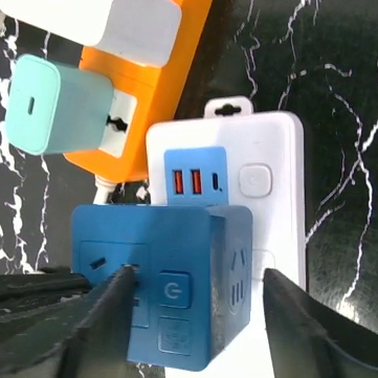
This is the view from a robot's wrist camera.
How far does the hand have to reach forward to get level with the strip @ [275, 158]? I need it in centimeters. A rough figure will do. 7
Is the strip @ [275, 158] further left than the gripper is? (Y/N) N
